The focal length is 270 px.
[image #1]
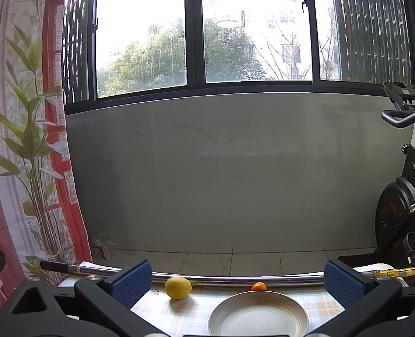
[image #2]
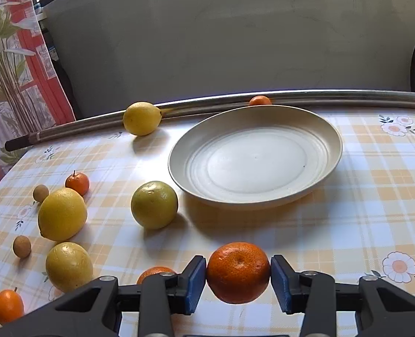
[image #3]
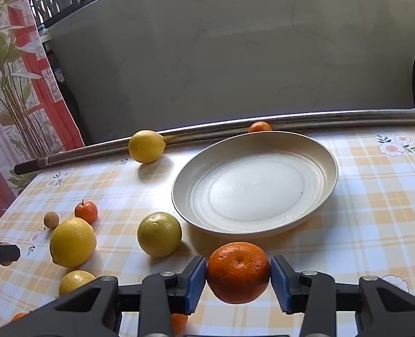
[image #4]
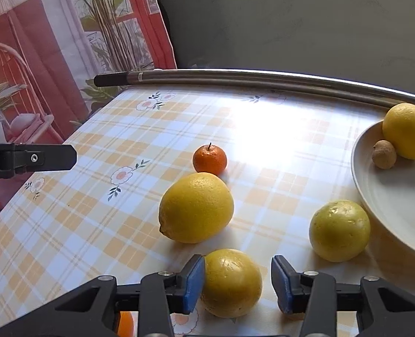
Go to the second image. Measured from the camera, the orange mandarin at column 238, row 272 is 0.12 m away.
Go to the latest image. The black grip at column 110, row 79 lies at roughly 0.58 m from the camera.
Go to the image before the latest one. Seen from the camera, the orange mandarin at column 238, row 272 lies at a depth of 0.12 m.
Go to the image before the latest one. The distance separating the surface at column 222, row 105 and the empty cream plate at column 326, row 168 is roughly 1.24 m.
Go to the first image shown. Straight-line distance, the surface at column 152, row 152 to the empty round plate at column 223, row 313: 1.25 m.
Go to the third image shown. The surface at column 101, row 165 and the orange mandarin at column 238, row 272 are 0.46 m apart.
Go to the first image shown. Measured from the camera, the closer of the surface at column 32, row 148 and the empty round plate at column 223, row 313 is the empty round plate at column 223, row 313.
